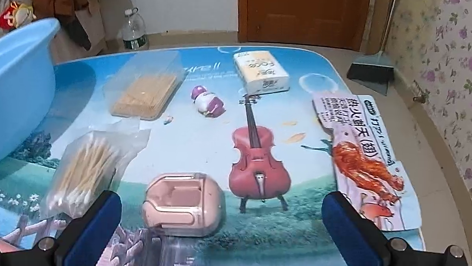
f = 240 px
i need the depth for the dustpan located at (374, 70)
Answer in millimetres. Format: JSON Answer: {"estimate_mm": 1161}
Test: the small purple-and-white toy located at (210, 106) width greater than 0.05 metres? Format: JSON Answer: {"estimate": false}
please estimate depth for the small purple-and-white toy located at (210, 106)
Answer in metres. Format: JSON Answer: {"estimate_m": 0.220}
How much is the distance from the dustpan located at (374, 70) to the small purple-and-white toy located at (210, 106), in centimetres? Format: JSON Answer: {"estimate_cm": 132.5}
